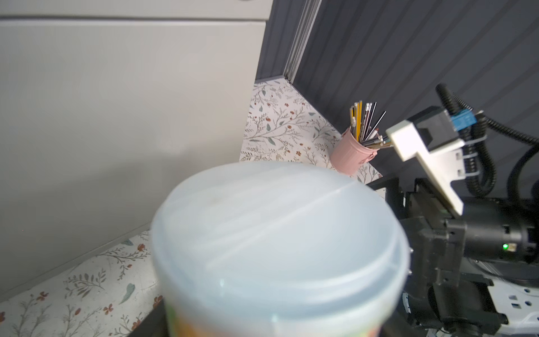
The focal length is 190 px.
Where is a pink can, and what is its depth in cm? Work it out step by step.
Position in the image: (351, 155)
Edges: (337, 145), (362, 164)
Size in the image = sqrt((362 - 337)^2 + (164 - 145)^2) = 31 px
Actual size: about 8.6 cm
Depth = focal length * actual size / size in the image = 190 * 8.6 / 31 = 52.7 cm
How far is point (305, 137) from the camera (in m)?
0.623
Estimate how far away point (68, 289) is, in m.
0.291
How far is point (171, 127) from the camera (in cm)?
22.7
